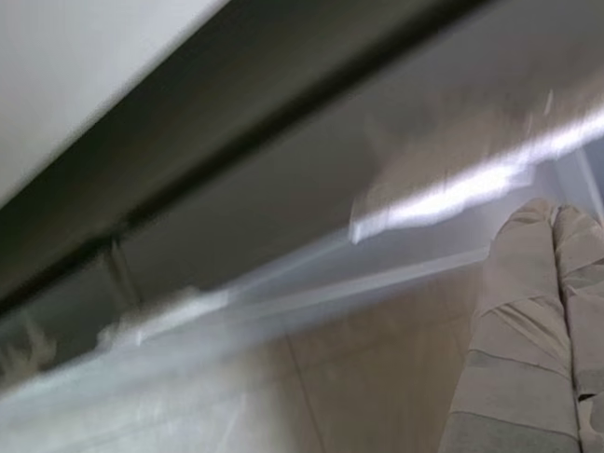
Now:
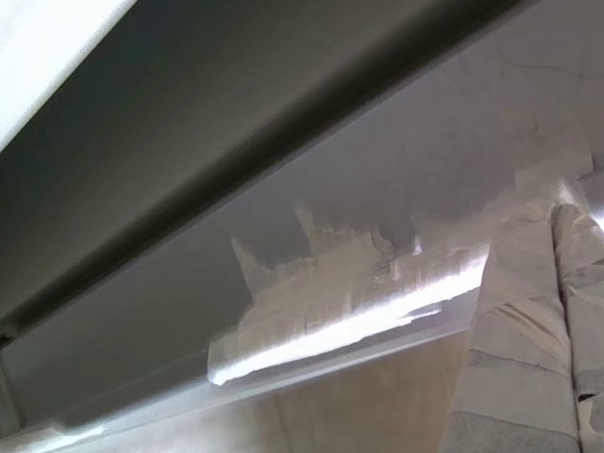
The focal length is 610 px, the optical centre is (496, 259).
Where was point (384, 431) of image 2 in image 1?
[391, 375]
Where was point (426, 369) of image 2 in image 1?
[429, 318]
